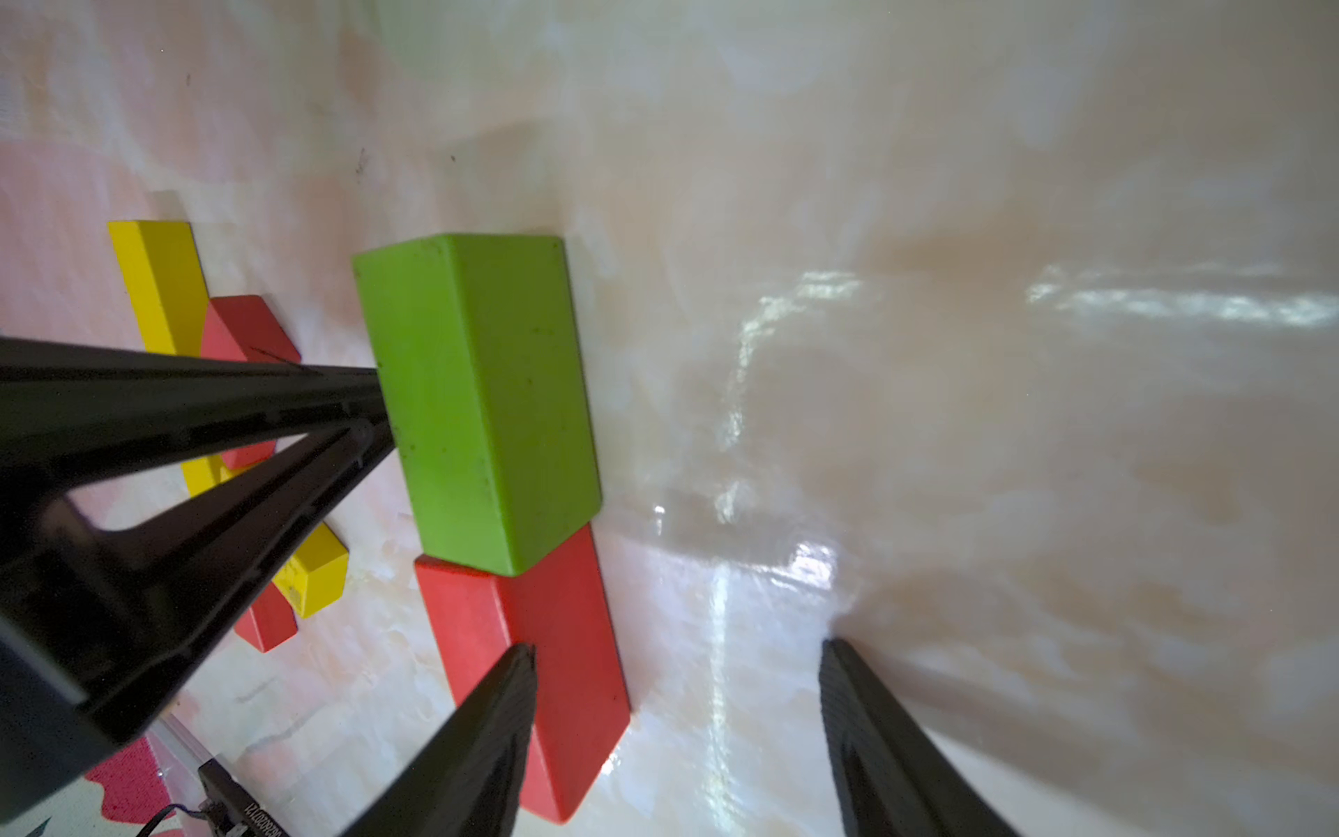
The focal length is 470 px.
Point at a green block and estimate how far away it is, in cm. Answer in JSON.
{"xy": [467, 300], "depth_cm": 8.2}
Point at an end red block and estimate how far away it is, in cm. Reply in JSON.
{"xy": [267, 626], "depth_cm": 22.1}
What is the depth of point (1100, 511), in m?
0.073
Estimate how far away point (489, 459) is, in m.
0.088
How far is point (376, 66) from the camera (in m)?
0.119
